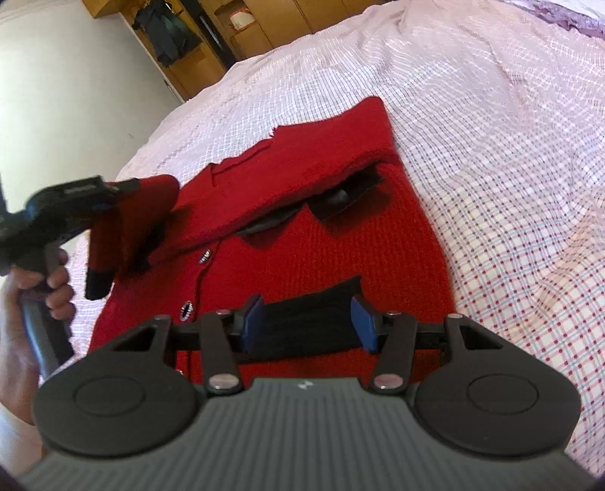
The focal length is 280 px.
Question: Answer this for the image: the surface at x=124, y=209 closer to the camera than the surface at x=455, y=242? Write 1 for yes and 0 for no.
Answer: 0

Question: Which object has the greater depth, the pink checked bedsheet at x=492, y=132 or the surface at x=127, y=146?
Answer: the surface at x=127, y=146

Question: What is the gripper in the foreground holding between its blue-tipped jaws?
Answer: Nothing; the jaws are open

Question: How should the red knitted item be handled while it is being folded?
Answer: It should be grasped gently by its edges and moved slowly so that the knit is not stretched or snagged.

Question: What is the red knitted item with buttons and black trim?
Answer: A cardigan

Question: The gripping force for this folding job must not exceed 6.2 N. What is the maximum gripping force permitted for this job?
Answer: The maximum permitted gripping force is 6.2 N.

